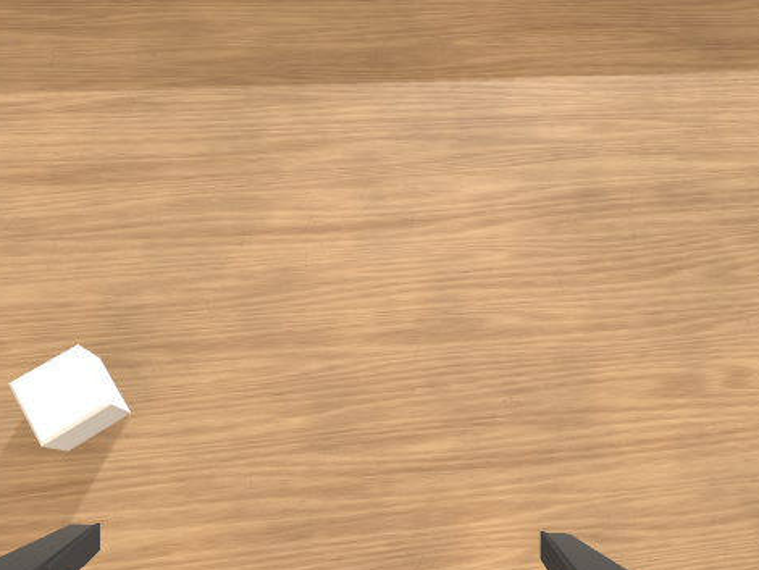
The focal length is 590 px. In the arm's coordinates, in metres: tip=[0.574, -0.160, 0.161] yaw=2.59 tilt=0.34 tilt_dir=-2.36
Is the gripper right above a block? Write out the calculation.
Block: at (68, 399)
Where the gripper would land: (316, 520)
Gap right in the picture ≈ -0.097 m
Gap up in the picture ≈ 0.043 m
Picture right, in the arm's axes = (cos(yaw), sin(yaw)) = (cos(2.59), sin(2.59)) = (-0.852, 0.524)
Picture up, in the arm's axes = (-sin(yaw), cos(yaw)) = (-0.524, -0.852)
Move = gap right * picture right + gap up * picture up = -0.097 * (-0.852, 0.524) + 0.043 * (-0.524, -0.852) = (0.060, -0.087) m
New position = tip + move = (0.574, -0.160) + (0.060, -0.087) = (0.634, -0.247) m
Distance to move = sqrt(0.060^2 + (-0.087)^2) = 0.106 m
Lined up (within 0.02 m)? 0.106 >= 0.02, so no
